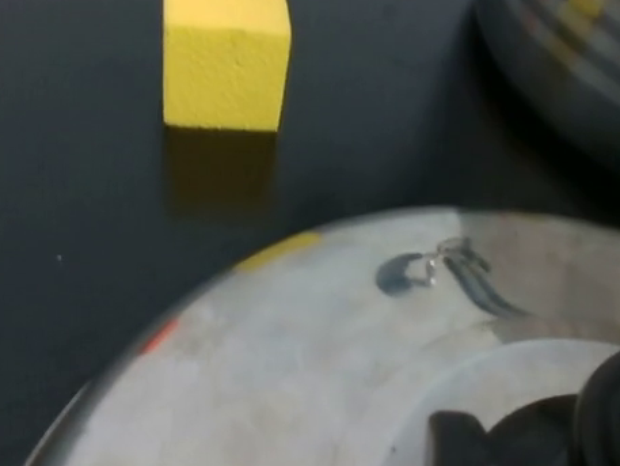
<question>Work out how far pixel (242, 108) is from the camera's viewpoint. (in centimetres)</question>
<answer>Roughly 27.2 cm.</answer>
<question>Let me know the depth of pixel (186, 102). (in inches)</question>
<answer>Pixel (186, 102) sits about 10.6 in away.</answer>
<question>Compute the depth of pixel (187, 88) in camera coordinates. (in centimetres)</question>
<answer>Maybe 26.6 cm.</answer>
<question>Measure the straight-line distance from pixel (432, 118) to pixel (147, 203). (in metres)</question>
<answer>It's about 0.110 m.</answer>
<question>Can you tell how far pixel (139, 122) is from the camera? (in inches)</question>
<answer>It's roughly 10.9 in from the lens.</answer>
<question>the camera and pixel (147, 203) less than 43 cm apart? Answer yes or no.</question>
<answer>yes</answer>
